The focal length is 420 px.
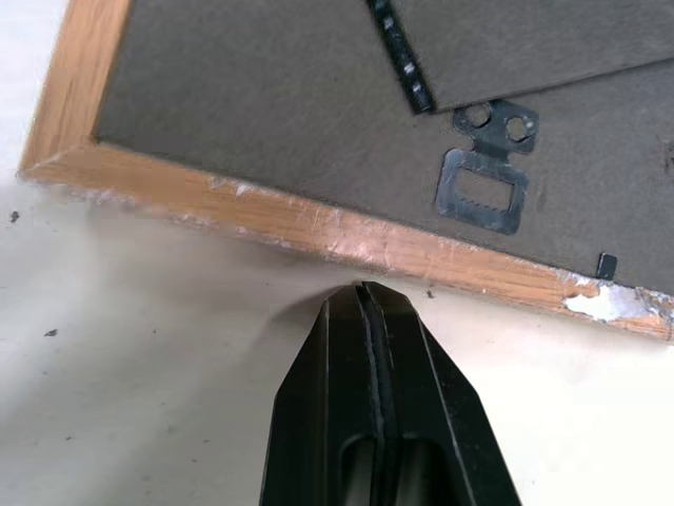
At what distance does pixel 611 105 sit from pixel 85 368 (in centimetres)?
15.0

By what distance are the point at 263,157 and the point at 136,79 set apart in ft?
0.089

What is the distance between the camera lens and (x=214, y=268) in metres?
0.097

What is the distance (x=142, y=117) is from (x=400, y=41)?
59mm

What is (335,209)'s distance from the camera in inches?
3.48

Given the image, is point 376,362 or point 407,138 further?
point 407,138

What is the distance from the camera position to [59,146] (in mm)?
72

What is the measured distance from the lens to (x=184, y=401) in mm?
93

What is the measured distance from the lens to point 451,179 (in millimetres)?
99

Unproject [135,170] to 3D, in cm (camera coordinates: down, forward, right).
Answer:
(-1.5, 7.5, -3.6)

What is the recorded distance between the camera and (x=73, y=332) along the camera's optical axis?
0.295 ft

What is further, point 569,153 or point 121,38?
point 569,153

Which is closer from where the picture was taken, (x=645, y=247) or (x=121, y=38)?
(x=121, y=38)

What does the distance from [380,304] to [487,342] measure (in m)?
0.054

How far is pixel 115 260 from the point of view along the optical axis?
0.092 meters

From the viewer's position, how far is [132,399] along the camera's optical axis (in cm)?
9.1

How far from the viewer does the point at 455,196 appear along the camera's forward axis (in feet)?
0.325

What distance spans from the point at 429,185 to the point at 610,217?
57mm

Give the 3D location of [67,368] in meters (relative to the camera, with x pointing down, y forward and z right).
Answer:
(0.025, 0.089, -0.057)

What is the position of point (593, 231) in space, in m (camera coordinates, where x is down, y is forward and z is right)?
(-0.006, 0.112, 0.071)
